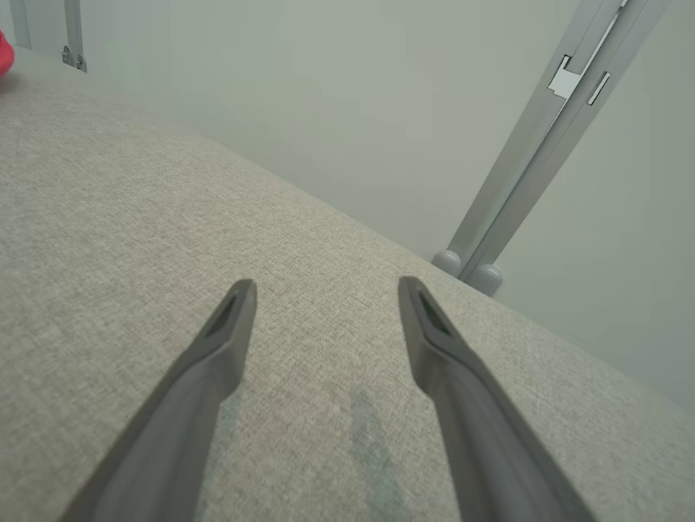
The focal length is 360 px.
Query: How much distance separates the camera from the metal frame post located at (545, 138)? Roughly is fine.
Result: Roughly 42 cm.
Query: Would you say the point at (436, 151) or the point at (616, 168) is farther from the camera?
Result: The point at (436, 151).
Query: Depth of the point at (505, 180) from the viewer? Roughly is fine.
Result: Roughly 45 cm.
Query: Relative to the camera, is the point at (250, 142) farther off than the point at (500, 40)? True or false?
Result: True.
Query: The point at (61, 332) is how far from the camera? Roughly is fine.
Result: Roughly 10 cm.
